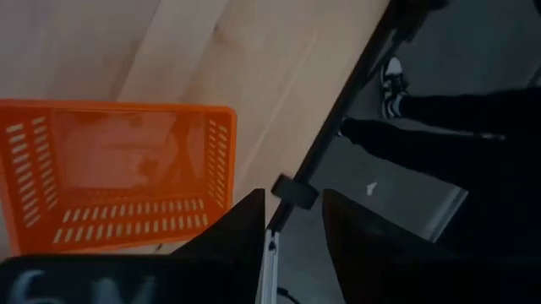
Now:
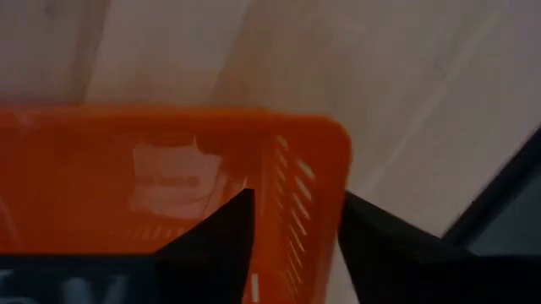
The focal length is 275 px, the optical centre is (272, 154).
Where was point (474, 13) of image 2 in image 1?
[292, 68]
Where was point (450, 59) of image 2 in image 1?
[286, 86]
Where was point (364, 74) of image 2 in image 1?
[249, 92]
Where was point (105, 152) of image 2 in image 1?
[123, 129]
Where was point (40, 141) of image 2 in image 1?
[89, 123]
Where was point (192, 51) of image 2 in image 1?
[170, 81]
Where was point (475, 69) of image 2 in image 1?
[297, 91]
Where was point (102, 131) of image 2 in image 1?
[123, 118]
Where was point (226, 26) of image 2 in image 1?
[186, 71]
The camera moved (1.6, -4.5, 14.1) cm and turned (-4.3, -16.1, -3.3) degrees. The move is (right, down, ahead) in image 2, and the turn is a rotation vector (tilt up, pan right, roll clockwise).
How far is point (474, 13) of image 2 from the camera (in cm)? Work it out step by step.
Same point in image 1: (292, 68)
Lens distortion: small
With the camera's turn undone = (292, 68) rotated by (4.3, 16.1, 3.3) degrees = (381, 42)
Parallax in x = 381 - 474 = -93 px
Pixels from centre = 381 - 272 = 109 px
Depth = (focal length * move right - pixels from centre * move ahead) / parallax = (275 * 1.6 - 109 * 14.1) / (-93) = (440 - 1536.9) / (-93) = -1096.9 / (-93) = 11.8 cm
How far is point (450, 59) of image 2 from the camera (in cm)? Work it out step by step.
Same point in image 1: (286, 86)
Lens distortion: small
With the camera's turn undone = (286, 86) rotated by (4.3, 16.1, 3.3) degrees = (373, 62)
Parallax in x = 373 - 450 = -77 px
Pixels from centre = 373 - 272 = 101 px
Depth = (focal length * move right - pixels from centre * move ahead) / parallax = (275 * 1.6 - 101 * 14.1) / (-77) = (440 - 1424.1) / (-77) = -984.1 / (-77) = 12.8 cm
